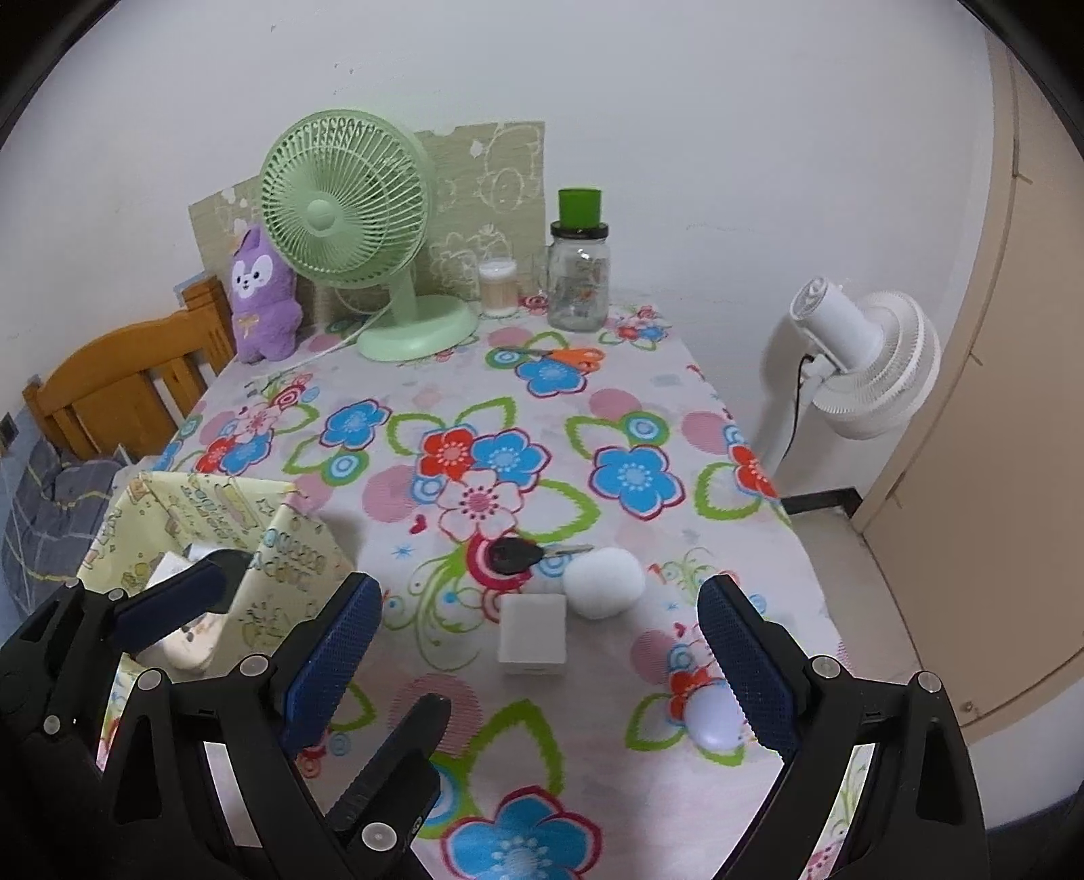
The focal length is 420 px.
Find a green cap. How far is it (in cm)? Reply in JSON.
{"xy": [579, 208], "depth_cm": 42.1}
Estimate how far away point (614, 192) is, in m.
0.519
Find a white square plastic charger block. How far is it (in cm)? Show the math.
Position in the image: (532, 635)
Edges: (499, 633), (566, 633)
Size in pixels = 566 - 499 = 67 px
Physical size: about 3.9 cm
Depth = focal length * physical size / size in pixels = 420 * 3.9 / 67 = 24.4 cm
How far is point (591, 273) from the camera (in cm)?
47.3
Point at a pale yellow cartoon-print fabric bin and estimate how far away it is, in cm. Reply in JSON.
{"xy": [299, 549], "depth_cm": 21.3}
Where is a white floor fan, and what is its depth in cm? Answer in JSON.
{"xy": [861, 359], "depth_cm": 51.2}
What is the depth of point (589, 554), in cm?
27.4
